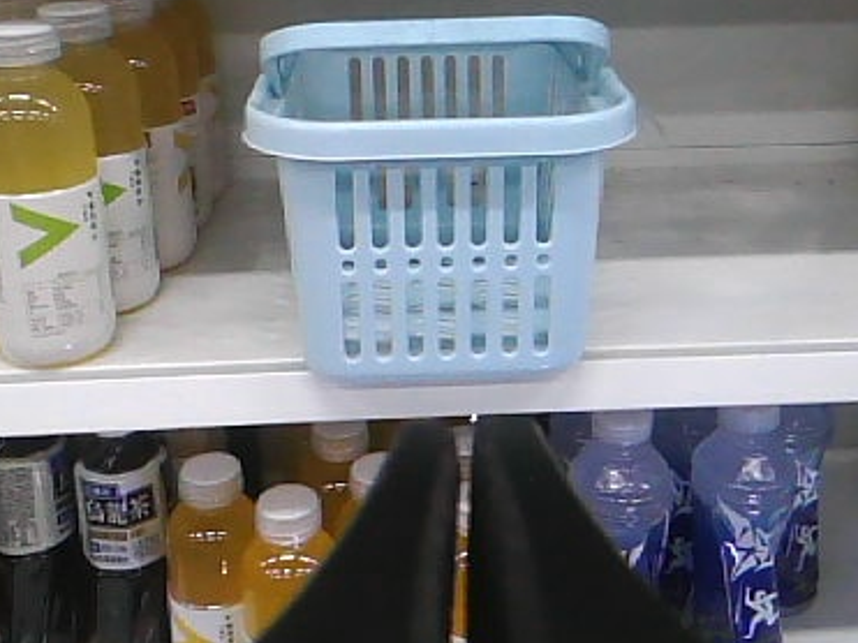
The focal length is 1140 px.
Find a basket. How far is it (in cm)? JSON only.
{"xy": [438, 144], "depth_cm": 54.1}
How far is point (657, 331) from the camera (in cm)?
67.4
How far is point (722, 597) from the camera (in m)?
0.79
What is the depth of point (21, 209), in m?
0.59
